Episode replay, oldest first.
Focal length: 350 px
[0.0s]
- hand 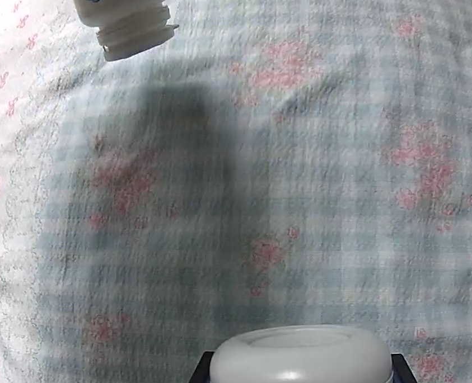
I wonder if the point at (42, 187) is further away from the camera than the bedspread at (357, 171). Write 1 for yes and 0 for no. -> 1
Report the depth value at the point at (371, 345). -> 3.3 inches
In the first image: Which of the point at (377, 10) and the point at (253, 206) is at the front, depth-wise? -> the point at (253, 206)
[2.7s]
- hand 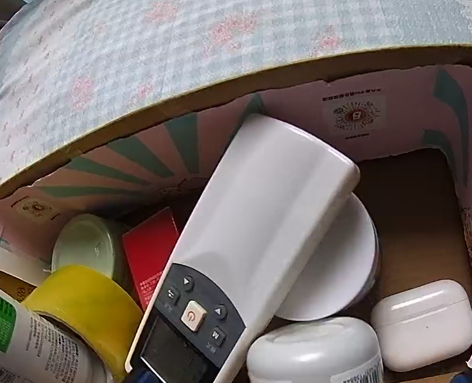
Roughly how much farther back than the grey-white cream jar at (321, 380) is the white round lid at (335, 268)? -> 1.3 inches
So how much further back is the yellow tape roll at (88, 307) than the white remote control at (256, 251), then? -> 1.4 inches
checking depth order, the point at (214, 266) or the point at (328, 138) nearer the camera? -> the point at (214, 266)
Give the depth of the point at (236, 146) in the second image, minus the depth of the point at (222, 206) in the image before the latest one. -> -1.3 inches
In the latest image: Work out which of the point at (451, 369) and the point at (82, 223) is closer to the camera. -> the point at (451, 369)
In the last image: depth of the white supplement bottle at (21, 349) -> 5.4 inches
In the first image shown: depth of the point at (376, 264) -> 6.5 inches
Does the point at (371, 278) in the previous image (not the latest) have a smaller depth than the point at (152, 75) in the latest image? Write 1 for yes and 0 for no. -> 1
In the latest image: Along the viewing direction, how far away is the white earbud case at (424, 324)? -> 5.7 inches
